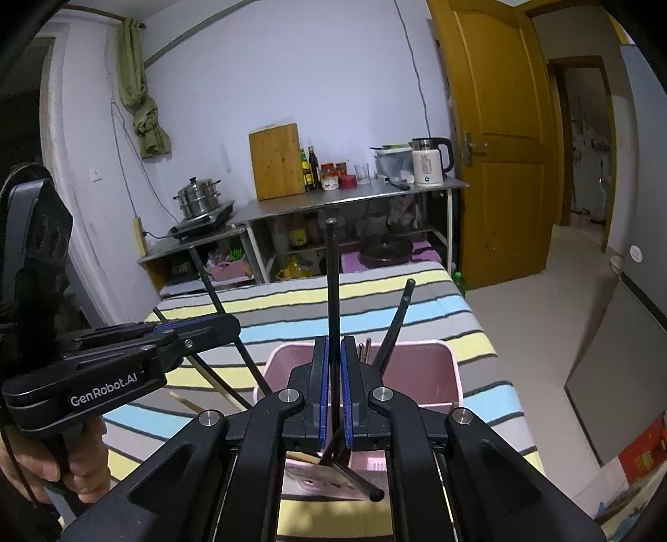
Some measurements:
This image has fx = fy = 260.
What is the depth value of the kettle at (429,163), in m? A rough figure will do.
1.04 m.
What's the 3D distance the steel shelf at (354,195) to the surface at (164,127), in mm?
1413 mm.
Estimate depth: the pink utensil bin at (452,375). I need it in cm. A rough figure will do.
17 cm.
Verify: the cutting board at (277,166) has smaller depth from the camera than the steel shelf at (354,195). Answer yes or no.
No.
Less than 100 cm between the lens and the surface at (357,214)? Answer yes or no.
No.
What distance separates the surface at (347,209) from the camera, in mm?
1517 mm.
